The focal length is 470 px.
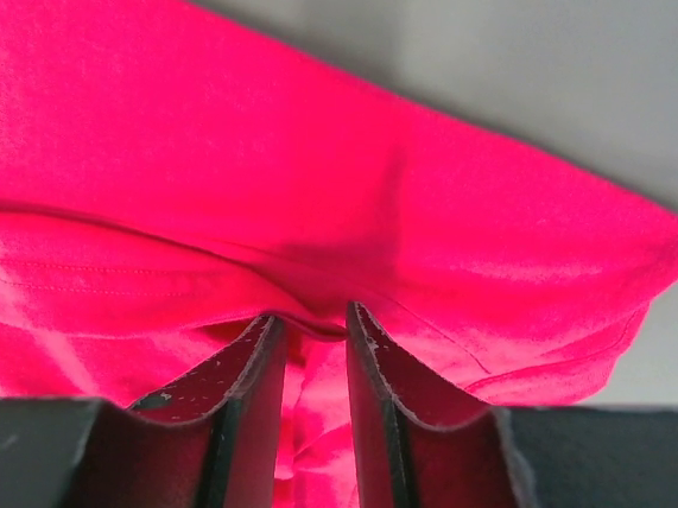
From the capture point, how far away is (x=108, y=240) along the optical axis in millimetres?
143

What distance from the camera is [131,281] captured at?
0.146 m

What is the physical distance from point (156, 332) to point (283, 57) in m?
0.095

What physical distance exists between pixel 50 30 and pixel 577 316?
17.1cm

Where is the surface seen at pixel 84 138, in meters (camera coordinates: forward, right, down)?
(0.131, -0.074, -0.034)

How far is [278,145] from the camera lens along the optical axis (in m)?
0.130

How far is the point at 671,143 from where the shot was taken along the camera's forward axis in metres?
0.130

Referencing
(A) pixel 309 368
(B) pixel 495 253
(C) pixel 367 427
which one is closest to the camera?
(C) pixel 367 427

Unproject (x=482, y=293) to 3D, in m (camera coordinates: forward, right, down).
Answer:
(0.148, 0.045, 0.013)

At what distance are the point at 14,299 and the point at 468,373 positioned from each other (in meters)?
0.153

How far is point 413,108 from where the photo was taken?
125mm

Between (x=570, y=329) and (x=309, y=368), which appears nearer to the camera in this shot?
(x=570, y=329)

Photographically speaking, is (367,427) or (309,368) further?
(309,368)

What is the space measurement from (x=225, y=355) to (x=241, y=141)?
62 mm

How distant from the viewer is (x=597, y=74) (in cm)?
12.2

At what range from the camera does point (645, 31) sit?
0.116 m

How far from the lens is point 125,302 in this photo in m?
0.148

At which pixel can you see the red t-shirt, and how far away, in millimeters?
[244, 197], 139 millimeters
